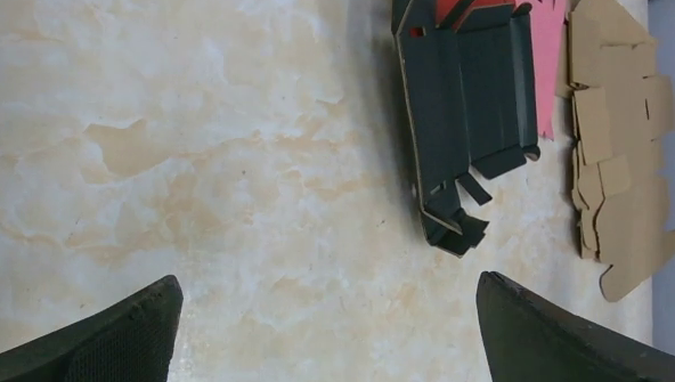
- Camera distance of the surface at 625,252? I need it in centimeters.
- Roughly 65.8 cm.
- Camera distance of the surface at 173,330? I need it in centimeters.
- Roughly 13.4 cm.
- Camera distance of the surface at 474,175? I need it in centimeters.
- Roughly 45.8 cm.
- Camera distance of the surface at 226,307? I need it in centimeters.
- Roughly 28.2 cm.
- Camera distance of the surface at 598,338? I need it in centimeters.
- Roughly 9.8 cm.
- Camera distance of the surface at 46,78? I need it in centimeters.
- Roughly 23.4 cm.
